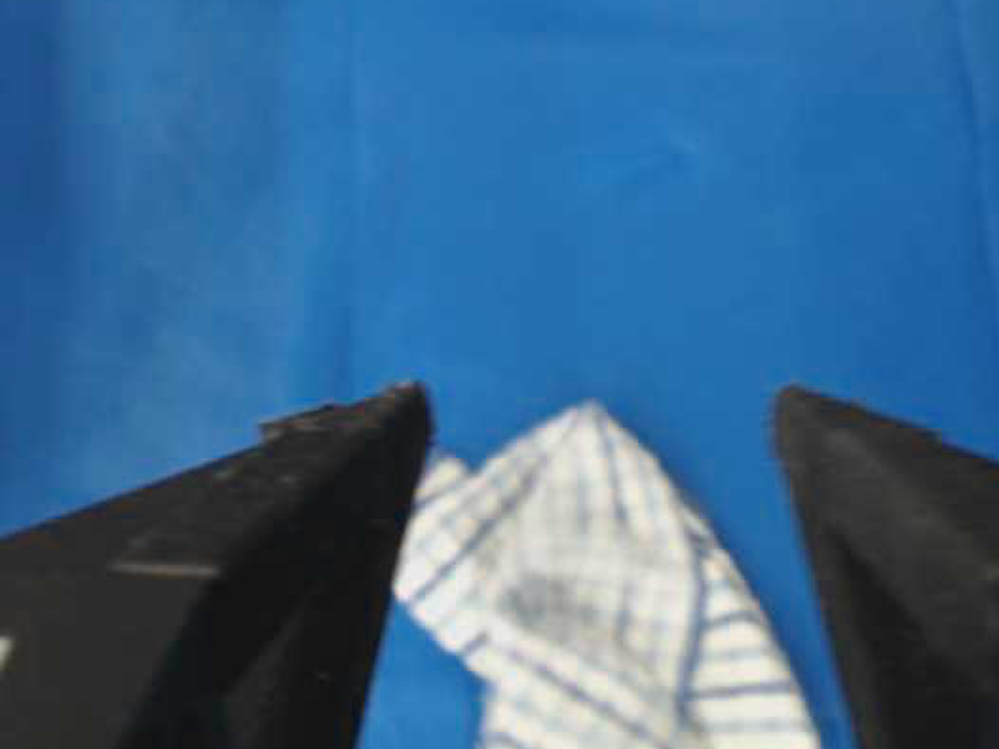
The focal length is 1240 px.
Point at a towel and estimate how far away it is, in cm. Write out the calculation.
Pixel: (591, 624)
Opposite edges: (479, 676), (735, 564)
Size in the image = √((735 − 479)² + (676 − 564)²) = 279 px
Actual size ≈ 10.5 cm
Distance = focal length × actual size / size in the image = 1240 × 10.5 / 279 = 46.7 cm
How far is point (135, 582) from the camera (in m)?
0.087
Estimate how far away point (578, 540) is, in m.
0.472
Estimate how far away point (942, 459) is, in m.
0.116
